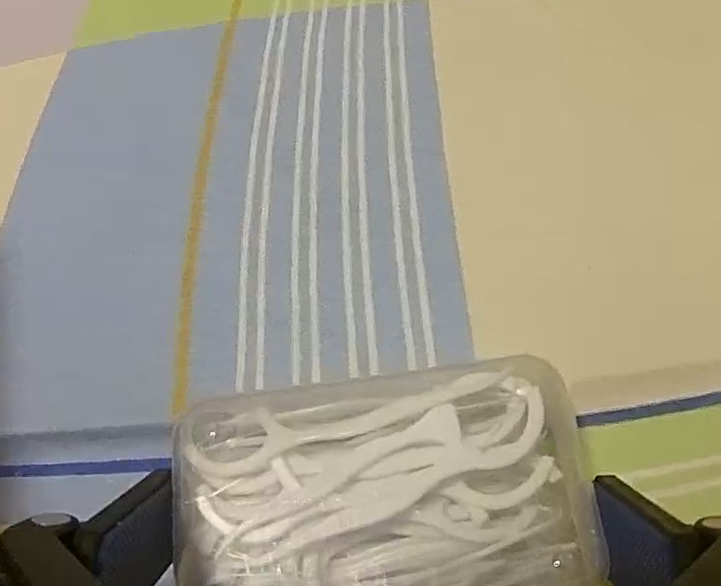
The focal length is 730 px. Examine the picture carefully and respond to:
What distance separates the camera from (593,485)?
136 mm

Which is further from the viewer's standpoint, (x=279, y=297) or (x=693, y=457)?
(x=279, y=297)

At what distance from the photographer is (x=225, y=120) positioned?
236 millimetres

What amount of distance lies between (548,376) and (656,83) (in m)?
0.141

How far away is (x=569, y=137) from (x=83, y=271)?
0.156m

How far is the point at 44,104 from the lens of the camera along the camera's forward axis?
252mm

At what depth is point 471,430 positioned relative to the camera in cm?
14.0

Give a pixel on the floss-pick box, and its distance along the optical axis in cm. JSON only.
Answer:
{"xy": [386, 502], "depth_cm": 13.4}

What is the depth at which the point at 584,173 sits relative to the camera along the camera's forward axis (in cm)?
21.2

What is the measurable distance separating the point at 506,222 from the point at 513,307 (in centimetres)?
2.8

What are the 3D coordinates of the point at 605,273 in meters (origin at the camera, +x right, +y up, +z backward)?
(0.068, 0.006, -0.192)

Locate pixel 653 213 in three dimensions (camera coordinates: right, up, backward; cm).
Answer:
(8.6, 2.4, -20.2)

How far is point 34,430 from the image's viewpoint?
0.179m

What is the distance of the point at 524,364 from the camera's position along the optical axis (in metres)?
0.147

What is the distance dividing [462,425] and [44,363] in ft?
0.395

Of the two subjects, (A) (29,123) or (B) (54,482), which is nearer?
(B) (54,482)

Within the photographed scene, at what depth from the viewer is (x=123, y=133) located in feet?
0.781

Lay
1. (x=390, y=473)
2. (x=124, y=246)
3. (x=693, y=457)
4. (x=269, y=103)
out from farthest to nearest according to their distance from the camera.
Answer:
(x=269, y=103) > (x=124, y=246) > (x=693, y=457) > (x=390, y=473)
